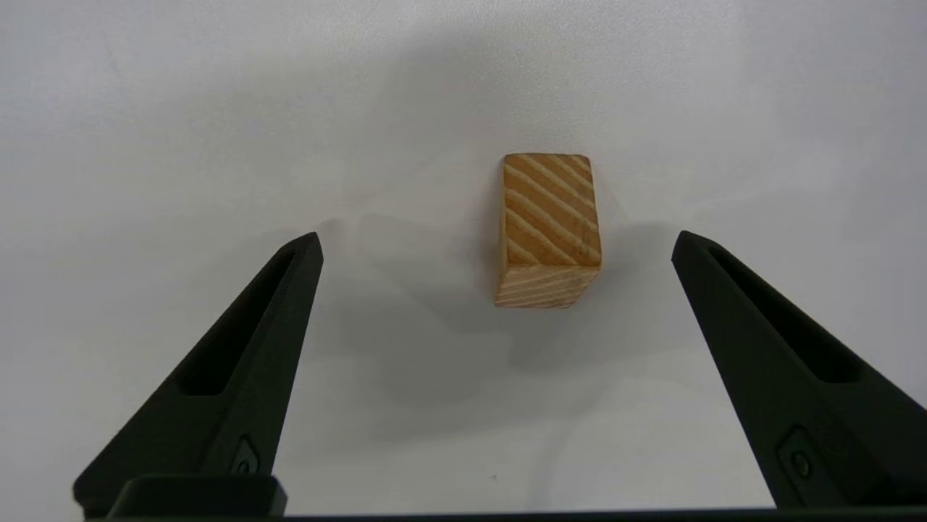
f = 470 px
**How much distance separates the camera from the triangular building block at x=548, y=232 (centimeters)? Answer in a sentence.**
The depth is 12.1 centimetres.

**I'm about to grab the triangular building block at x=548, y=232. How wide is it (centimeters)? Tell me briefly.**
Something like 2.6 centimetres.

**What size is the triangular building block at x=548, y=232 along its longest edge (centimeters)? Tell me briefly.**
About 4.6 centimetres.

